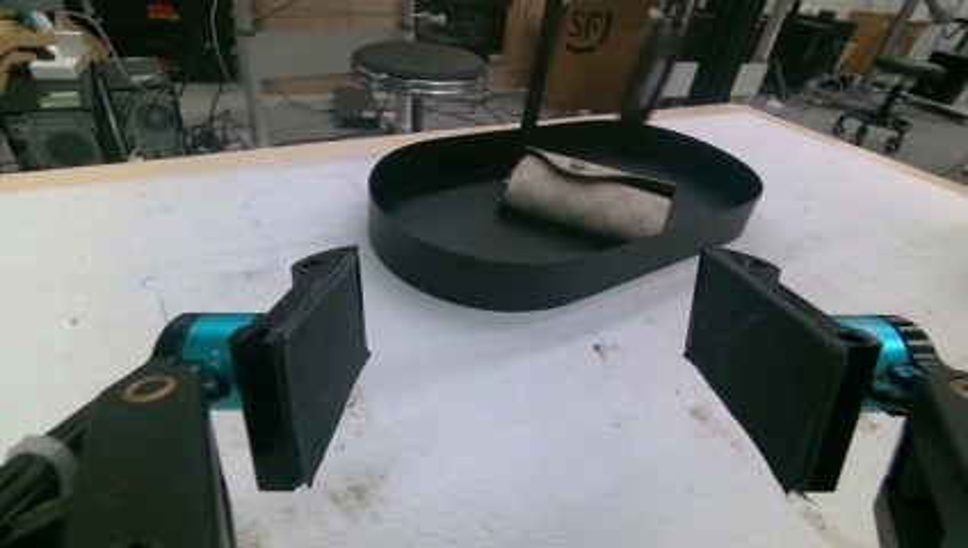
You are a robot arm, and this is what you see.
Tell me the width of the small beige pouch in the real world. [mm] I'd estimate 41 mm.
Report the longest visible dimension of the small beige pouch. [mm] Approximately 103 mm.
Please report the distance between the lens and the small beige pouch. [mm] Somewhere near 317 mm.
